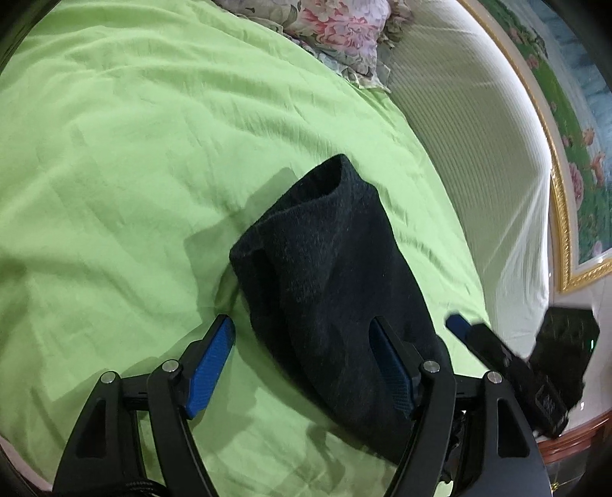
Question: I need to know which of point (178, 345) and point (298, 375) is farther from the camera.
Answer: point (298, 375)

Question: Where along the depth axis is point (280, 56), counting from the camera (meters)?
Answer: 0.209

Question: Give an estimate of the distance between point (298, 375) and point (280, 56). [meters]
Answer: 0.324

Question: Along the viewing direction, how far away is point (142, 245) (meters)?
Answer: 0.096

Question: Can you tell how far point (130, 219) is from the camera (meters)?
Answer: 0.093

Question: Would you say point (198, 281) lies more than 0.05 m from where the camera is? Yes or no?
Answer: Yes.

Question: please estimate depth for point (268, 421)
[meters]
Answer: 0.108

Question: Point (142, 245) from point (268, 421), distance (meters)?
Answer: 0.114

